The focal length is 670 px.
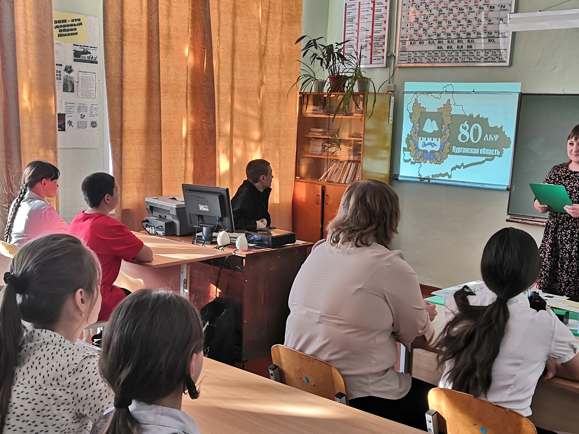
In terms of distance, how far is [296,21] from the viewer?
659 centimetres

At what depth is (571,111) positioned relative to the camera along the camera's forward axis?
5.08 m

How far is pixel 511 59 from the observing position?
545cm

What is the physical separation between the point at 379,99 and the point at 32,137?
3036 mm

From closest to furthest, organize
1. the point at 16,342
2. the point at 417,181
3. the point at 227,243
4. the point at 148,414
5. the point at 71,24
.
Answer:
the point at 148,414, the point at 16,342, the point at 227,243, the point at 71,24, the point at 417,181

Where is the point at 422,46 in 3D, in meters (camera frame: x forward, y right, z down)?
(6.06, 1.21, -1.55)

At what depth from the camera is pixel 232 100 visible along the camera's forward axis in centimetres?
615

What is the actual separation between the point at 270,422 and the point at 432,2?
201 inches

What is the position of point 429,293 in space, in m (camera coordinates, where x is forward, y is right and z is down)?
(6.08, 1.30, 0.71)

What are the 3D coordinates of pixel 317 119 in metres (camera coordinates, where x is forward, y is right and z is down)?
(6.79, 0.29, -0.98)

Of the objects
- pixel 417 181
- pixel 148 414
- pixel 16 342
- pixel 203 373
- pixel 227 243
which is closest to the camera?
pixel 148 414

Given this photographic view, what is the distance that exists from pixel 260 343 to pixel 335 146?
289 centimetres

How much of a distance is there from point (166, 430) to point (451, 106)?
515 centimetres

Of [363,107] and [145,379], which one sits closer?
[145,379]

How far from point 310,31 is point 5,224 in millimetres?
3536

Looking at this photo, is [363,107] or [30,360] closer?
[30,360]

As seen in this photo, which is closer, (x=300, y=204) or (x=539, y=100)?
(x=539, y=100)

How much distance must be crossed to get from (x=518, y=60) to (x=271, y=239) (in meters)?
2.72

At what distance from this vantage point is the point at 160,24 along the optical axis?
5616 mm

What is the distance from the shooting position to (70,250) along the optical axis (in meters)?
1.57

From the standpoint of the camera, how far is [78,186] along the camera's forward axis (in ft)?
17.5

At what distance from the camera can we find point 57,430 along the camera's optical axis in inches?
55.3

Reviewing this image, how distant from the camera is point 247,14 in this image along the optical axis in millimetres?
6193
